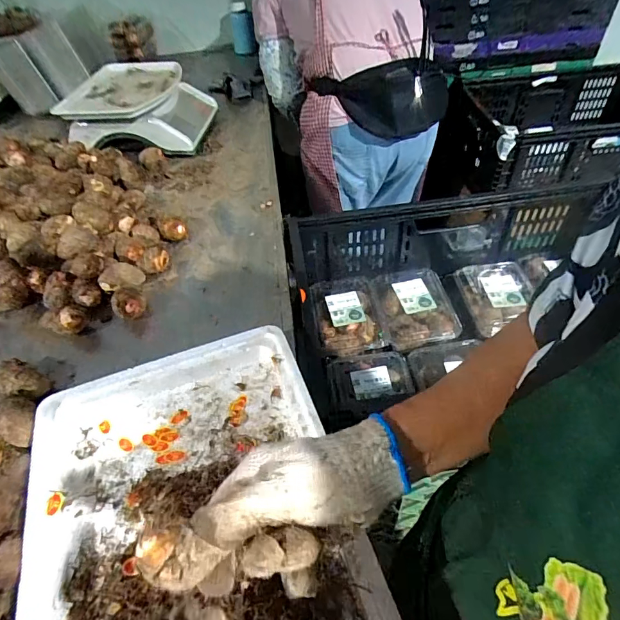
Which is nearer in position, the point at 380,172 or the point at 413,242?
the point at 413,242

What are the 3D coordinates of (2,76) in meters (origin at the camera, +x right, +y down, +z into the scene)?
(-0.779, -0.593, 1.058)

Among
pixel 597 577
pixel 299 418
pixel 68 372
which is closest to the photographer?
pixel 597 577

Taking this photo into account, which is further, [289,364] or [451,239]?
[451,239]

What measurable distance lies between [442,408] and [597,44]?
141.9cm

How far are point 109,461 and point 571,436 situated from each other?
0.450 metres

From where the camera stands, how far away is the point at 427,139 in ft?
3.288

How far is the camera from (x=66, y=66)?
1.054 m

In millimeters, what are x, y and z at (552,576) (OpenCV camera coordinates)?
(114, 125, 195)

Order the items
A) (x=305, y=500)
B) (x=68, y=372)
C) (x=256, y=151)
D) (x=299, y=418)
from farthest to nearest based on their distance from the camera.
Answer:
(x=256, y=151), (x=68, y=372), (x=299, y=418), (x=305, y=500)

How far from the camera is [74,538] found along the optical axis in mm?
414

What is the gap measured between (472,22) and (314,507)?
4.192ft

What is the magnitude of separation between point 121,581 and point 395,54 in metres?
0.991

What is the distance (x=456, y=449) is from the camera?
0.305 m

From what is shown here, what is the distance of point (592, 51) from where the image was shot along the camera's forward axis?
120.1 centimetres

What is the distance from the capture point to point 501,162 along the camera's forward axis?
1031mm

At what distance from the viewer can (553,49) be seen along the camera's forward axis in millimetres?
1160

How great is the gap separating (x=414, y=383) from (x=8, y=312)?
65.7cm

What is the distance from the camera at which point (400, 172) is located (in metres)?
1.061

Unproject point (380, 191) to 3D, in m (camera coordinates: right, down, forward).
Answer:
(0.187, -0.312, 1.100)

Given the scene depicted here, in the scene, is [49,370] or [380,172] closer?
[49,370]

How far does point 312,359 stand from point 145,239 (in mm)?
346

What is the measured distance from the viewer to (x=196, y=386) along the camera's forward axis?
0.519 metres
